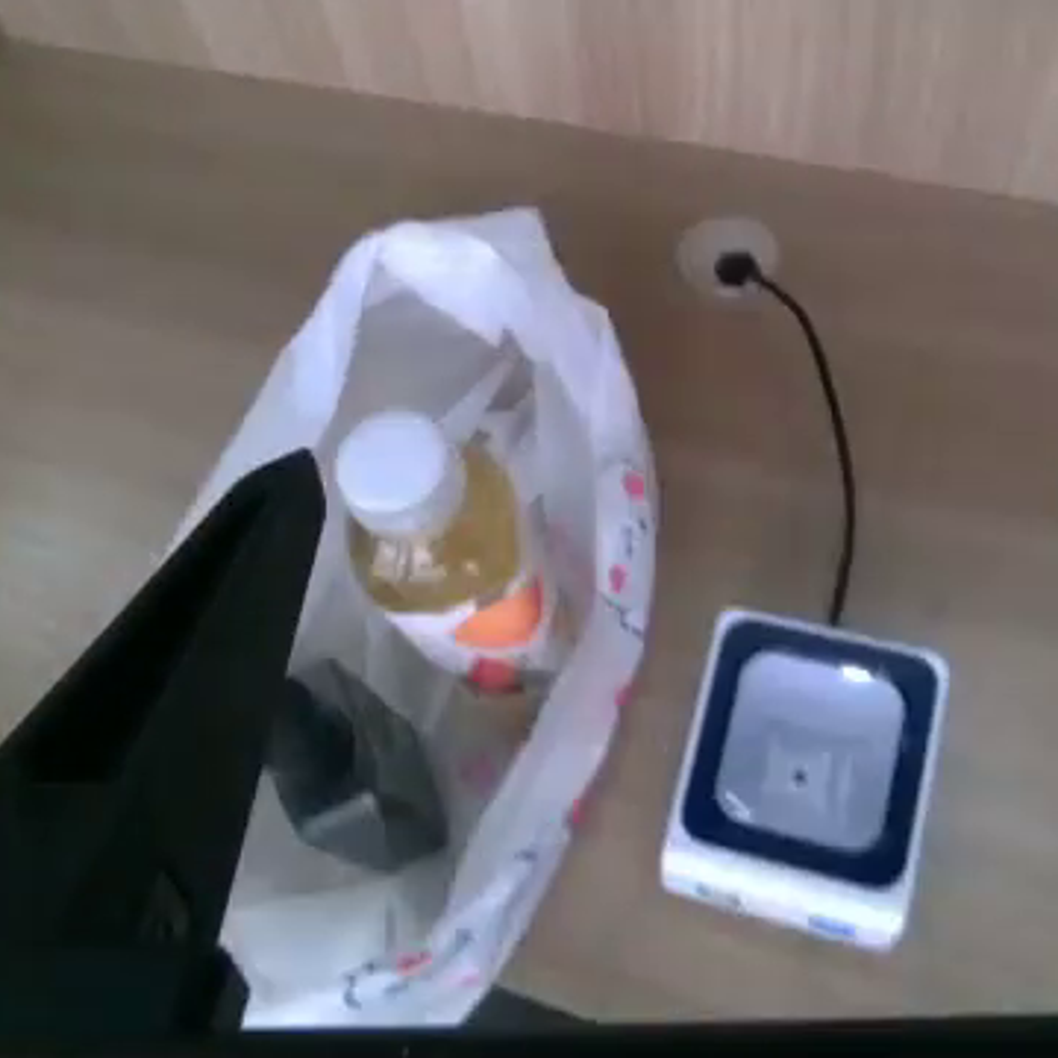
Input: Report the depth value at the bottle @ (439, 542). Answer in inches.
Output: 12.1 in.
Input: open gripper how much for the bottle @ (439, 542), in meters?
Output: 0.060 m.
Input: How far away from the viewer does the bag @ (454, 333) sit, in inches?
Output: 18.6 in.
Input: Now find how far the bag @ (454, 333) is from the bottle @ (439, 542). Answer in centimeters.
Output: 19.4 cm.
